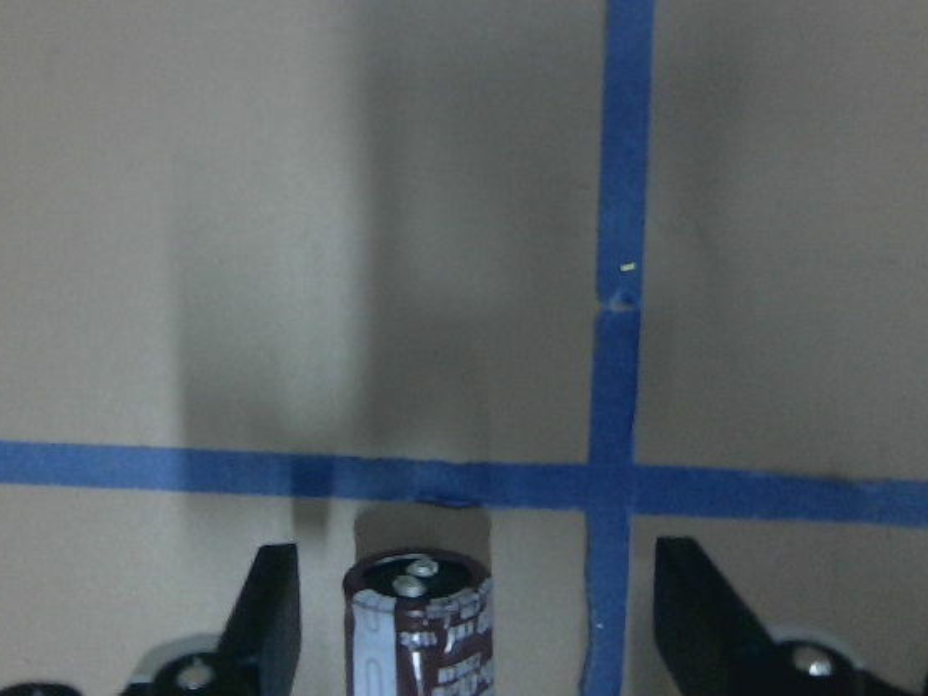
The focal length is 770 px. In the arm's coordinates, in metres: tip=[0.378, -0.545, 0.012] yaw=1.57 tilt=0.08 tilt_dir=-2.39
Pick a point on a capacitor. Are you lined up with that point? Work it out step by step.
Capacitor: pixel (417, 623)
Spot straight below the gripper: (472, 575)
Error right in the image ≈ -0.011 m
Error up in the image ≈ -0.003 m
Image right, in the arm's axes = (cos(yaw), sin(yaw)) = (cos(1.57), sin(1.57)) = (0.001, 1.000)
Image up, in the arm's axes = (-sin(yaw), cos(yaw)) = (-1.000, 0.001)
Move = error right × image right + error up × image up = -0.011 × (0.001, 1.000) + (-0.003) × (-1.000, 0.001) = (0.003, -0.011) m
Target = tip + move = (0.378, -0.545) + (0.003, -0.011) = (0.381, -0.556) m
Distance to move = √(0.003² + (-0.011)²) = 0.011 m
Lined up (within 0.02 m)? 0.011 < 0.02, so yes
